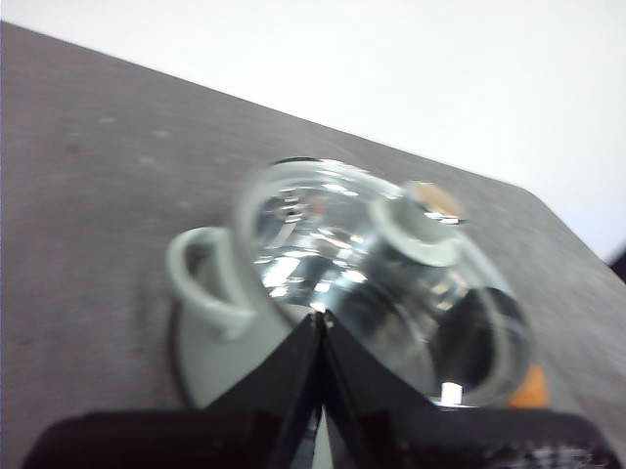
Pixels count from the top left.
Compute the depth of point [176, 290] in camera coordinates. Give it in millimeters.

241 mm

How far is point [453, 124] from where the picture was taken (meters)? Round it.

0.98 m

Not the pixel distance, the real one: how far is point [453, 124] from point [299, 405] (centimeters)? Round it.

98 cm

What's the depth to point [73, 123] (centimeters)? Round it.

51 cm

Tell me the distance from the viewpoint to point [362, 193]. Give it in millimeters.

408 mm

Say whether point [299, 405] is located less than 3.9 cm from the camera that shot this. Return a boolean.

false

